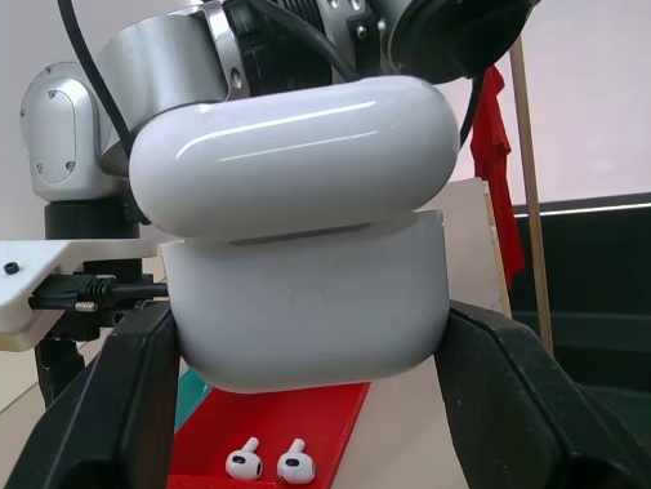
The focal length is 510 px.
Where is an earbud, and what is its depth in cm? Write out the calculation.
Pixel: (295, 466)
Edge pixels: (279, 461), (312, 461)
Apparent size = 312 - 279 = 33 px
Real size ≈ 1.5 cm
Distance from the camera = focal length × real size / apparent size = 510 × 1.5 / 33 = 23.2 cm
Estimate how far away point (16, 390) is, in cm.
44.1
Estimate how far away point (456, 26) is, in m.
0.220
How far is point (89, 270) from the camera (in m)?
0.212
